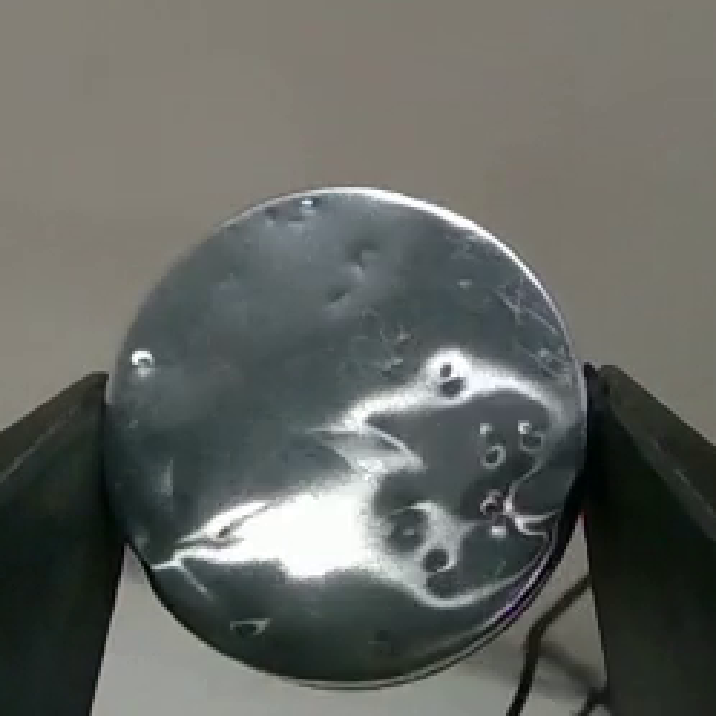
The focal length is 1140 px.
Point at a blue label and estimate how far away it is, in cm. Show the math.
Pixel: (340, 438)
Edges: (346, 188), (346, 685)
Size in the image = 685 - 188 = 497 px
Real size ≈ 5.7 cm
Distance = focal length · real size / size in the image = 1140 · 5.7 / 497 = 13.1 cm
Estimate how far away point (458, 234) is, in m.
0.138
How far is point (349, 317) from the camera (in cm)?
13.4
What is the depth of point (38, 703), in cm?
11.0
